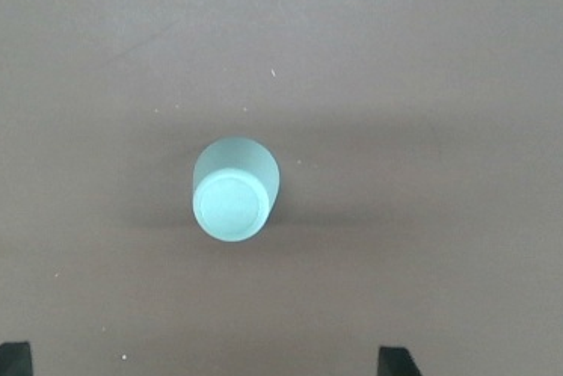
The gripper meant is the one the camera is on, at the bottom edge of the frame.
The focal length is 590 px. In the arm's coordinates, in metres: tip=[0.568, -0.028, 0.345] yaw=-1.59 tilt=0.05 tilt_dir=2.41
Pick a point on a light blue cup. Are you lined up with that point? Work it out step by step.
Light blue cup: at (237, 174)
Spot straight below the gripper: (244, 170)
Offset right in the image ≈ -0.005 m
Offset up in the image ≈ -0.001 m
Image right, in the arm's axes = (cos(yaw), sin(yaw)) = (cos(-1.59), sin(-1.59)) = (-0.019, -1.000)
Image up, in the arm's axes = (-sin(yaw), cos(yaw)) = (1.000, -0.019)
Move = offset right * image right + offset up * image up = -0.005 * (-0.019, -1.000) + (-0.001) * (1.000, -0.019) = (-0.001, 0.005) m
Target = tip + move = (0.568, -0.028) + (-0.001, 0.005) = (0.567, -0.023) m
Distance to move = sqrt((-0.001)^2 + 0.005^2) = 0.005 m
Lined up (within 0.02 m)? 0.005 < 0.02, so yes
